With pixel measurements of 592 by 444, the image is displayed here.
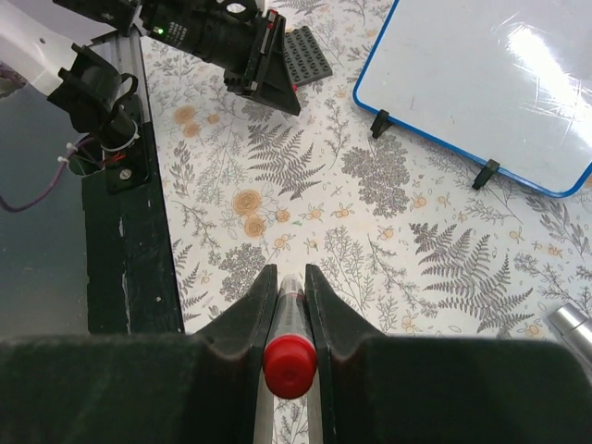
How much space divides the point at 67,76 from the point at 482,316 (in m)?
0.558

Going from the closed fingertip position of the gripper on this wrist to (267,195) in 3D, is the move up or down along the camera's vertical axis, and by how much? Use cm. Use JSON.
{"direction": "up", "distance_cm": 6.1}

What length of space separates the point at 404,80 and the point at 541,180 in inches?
8.12

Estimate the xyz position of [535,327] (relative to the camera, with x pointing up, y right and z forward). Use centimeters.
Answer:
(-10.4, 24.3, 36.6)

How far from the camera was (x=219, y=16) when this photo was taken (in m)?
0.387

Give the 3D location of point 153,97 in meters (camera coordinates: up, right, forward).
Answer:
(0.224, -0.250, 0.631)

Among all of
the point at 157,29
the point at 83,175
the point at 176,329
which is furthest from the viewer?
the point at 83,175

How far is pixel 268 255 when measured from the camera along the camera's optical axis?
1.495 ft

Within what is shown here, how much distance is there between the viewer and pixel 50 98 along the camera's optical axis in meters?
0.463

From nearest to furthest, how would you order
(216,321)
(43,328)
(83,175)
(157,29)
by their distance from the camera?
(216,321)
(157,29)
(43,328)
(83,175)

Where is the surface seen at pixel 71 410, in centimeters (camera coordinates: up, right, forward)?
(-1.6, -1.9, 3.1)

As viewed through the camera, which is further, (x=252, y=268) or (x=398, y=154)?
(x=398, y=154)

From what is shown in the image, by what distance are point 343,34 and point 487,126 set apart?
1.040ft

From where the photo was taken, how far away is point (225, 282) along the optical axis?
45.0cm

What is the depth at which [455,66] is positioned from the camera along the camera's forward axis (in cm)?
44.1

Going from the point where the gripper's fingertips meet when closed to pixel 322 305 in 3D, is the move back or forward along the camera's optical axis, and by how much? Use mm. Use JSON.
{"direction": "back", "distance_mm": 47}

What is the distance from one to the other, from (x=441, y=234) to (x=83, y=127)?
49.9cm

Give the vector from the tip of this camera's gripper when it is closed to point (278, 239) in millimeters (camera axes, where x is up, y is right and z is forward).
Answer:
(3, -21, 314)

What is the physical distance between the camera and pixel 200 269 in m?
0.464

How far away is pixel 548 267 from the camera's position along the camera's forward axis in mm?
389

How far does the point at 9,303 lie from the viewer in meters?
0.494

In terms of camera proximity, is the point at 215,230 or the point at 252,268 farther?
the point at 215,230

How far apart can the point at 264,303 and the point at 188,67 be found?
0.653 meters

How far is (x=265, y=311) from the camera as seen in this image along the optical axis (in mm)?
98

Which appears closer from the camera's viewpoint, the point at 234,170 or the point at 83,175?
the point at 234,170

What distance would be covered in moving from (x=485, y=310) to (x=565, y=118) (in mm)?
223

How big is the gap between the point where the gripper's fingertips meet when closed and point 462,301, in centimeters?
30.8
